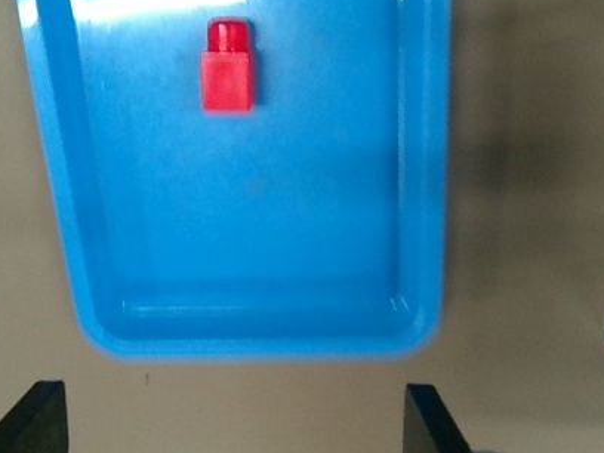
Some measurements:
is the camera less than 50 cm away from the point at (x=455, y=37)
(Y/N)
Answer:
Y
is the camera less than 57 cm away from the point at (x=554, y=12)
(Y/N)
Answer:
Y
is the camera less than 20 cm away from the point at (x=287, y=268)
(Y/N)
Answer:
N
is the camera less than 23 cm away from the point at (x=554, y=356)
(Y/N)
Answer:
N
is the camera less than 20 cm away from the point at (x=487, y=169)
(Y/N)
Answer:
N
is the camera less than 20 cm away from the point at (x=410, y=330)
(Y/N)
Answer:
N
